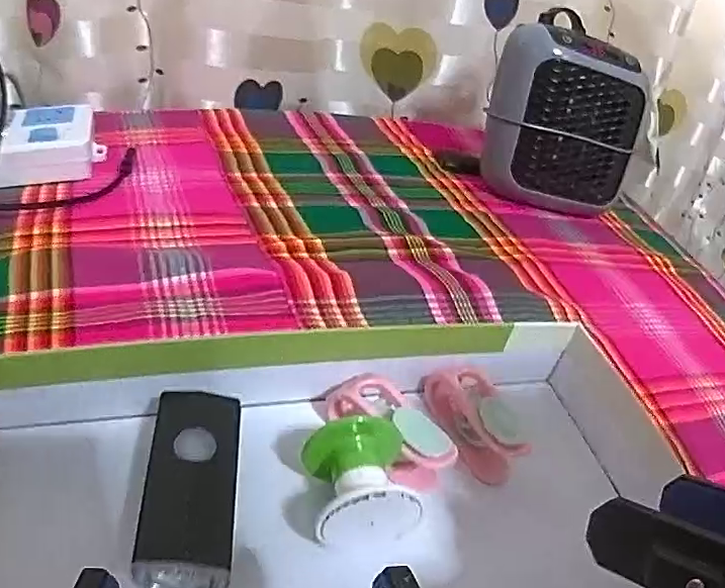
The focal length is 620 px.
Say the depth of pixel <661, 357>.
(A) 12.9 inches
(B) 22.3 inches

A

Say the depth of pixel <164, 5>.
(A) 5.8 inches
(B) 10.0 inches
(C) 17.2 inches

C

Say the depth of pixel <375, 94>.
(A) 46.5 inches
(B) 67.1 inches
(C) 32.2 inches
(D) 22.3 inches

D

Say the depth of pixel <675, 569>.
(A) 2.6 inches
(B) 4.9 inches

B

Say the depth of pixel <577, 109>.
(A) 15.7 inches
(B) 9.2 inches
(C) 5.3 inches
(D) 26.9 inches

A

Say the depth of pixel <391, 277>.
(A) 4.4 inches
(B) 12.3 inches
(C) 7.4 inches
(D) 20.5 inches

B

